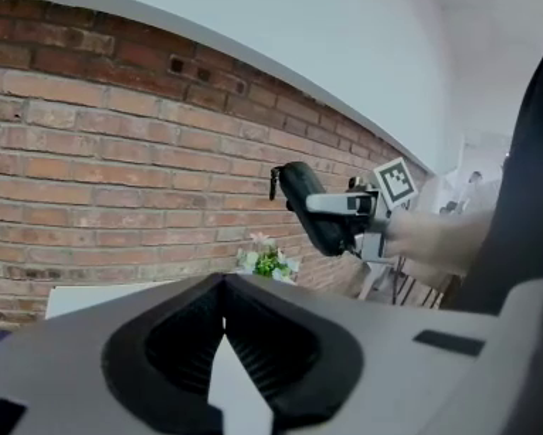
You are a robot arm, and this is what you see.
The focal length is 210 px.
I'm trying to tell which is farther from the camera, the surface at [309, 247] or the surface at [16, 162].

Probably the surface at [309, 247].

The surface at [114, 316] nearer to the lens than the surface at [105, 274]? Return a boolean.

true

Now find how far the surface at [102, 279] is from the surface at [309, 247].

About 92.6 centimetres, straight-line.

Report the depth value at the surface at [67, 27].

Its depth is about 19.5 centimetres.

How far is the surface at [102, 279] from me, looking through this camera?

It's roughly 49.3 centimetres from the lens.

